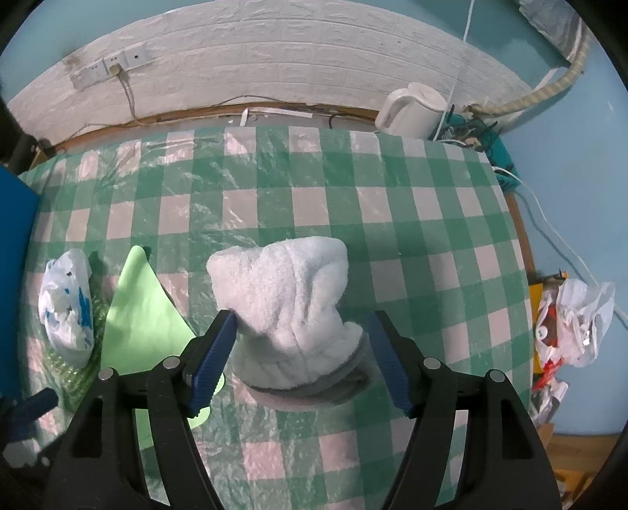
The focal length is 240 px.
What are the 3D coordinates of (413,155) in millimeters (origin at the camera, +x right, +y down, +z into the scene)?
(116, -104, 221)

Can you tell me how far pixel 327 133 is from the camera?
20.8cm

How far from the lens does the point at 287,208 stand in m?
0.201

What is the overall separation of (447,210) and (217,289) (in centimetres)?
22.5

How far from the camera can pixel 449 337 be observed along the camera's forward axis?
0.181 m

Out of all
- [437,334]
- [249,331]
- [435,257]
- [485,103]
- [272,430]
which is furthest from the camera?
[485,103]

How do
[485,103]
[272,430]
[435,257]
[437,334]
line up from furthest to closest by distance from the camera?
1. [485,103]
2. [435,257]
3. [437,334]
4. [272,430]

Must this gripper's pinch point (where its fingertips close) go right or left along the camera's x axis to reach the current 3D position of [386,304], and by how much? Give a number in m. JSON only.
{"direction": "right", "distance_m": 0.067}

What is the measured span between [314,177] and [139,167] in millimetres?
172

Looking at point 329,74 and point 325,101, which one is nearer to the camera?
point 329,74

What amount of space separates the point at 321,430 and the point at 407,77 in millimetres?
852

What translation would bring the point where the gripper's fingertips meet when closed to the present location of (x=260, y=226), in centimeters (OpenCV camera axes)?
(-3.7, -5.9, 6.6)

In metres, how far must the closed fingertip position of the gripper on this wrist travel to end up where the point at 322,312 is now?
0.011

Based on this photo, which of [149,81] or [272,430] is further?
[149,81]

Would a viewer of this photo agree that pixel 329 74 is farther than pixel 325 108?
No

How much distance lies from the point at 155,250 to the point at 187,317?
6.4cm

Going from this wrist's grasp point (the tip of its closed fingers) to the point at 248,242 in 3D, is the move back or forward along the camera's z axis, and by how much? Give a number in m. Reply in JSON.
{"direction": "forward", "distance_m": 0.061}

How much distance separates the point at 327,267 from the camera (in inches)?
5.41

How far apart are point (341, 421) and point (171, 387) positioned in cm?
14.8

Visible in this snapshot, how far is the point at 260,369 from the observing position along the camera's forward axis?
12.1cm

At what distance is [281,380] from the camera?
11.8 centimetres

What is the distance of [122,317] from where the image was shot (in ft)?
0.481

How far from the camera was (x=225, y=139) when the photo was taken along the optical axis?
198mm

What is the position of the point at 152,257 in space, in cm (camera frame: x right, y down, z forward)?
(-12.8, 0.2, 17.6)

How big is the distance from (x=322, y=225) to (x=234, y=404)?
161 millimetres

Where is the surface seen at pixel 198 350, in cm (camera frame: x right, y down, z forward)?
(-4.0, 3.6, 8.1)

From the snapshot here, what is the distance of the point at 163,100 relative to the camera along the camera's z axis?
1.934 ft
